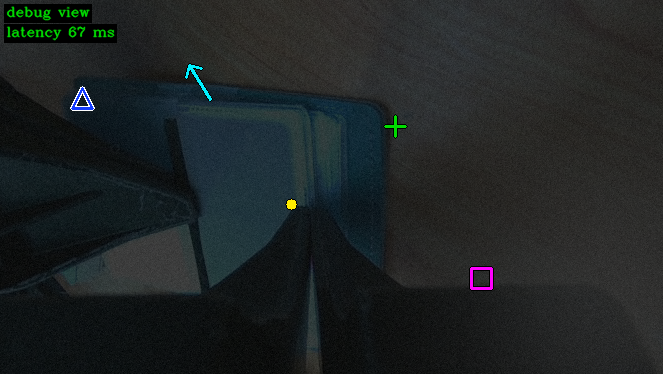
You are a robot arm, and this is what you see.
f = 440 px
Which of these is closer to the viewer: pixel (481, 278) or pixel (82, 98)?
pixel (481, 278)
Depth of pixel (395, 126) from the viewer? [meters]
0.129 m
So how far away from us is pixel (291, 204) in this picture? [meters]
0.152 m
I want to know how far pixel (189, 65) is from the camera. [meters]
0.171 m
